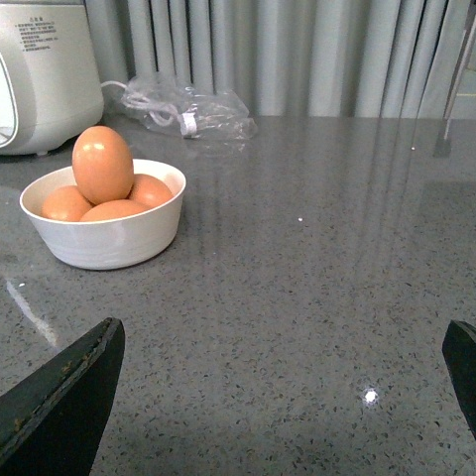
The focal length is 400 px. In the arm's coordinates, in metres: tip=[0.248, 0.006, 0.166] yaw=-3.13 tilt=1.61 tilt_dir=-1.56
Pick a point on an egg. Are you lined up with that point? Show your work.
Egg: pixel (102, 158)
Spot straight below the gripper: below the image
Gap right in the image ≈ -0.109 m
Gap up in the image ≈ 0.194 m
Image right, in the arm's axes = (cos(yaw), sin(yaw)) = (cos(-3.13), sin(-3.13)) = (-1.000, -0.012)
Image up, in the arm's axes = (-sin(yaw), cos(yaw)) = (0.012, -1.000)
Move = gap right × image right + gap up × image up = -0.109 × (-1.000, -0.012) + 0.194 × (0.012, -1.000) = (0.111, -0.193) m
Goal = tip + move = (0.248, 0.006) + (0.111, -0.193) = (0.359, -0.187) m
Distance to move = √(0.111² + (-0.193)²) = 0.223 m
Lined up (within 0.02 m)? 0.223 ≥ 0.02, so no
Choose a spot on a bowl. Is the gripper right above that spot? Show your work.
Bowl: pixel (116, 243)
Spot straight below the gripper: below the image
Gap right in the image ≈ -0.095 m
Gap up in the image ≈ 0.154 m
Image right, in the arm's axes = (cos(yaw), sin(yaw)) = (cos(-3.13), sin(-3.13)) = (-1.000, -0.012)
Image up, in the arm's axes = (-sin(yaw), cos(yaw)) = (0.012, -1.000)
Move = gap right × image right + gap up × image up = -0.095 × (-1.000, -0.012) + 0.154 × (0.012, -1.000) = (0.097, -0.153) m
Goal = tip + move = (0.248, 0.006) + (0.097, -0.153) = (0.345, -0.147) m
Distance to move = √(0.097² + (-0.153)²) = 0.181 m
Lined up (within 0.02 m)? 0.181 ≥ 0.02, so no
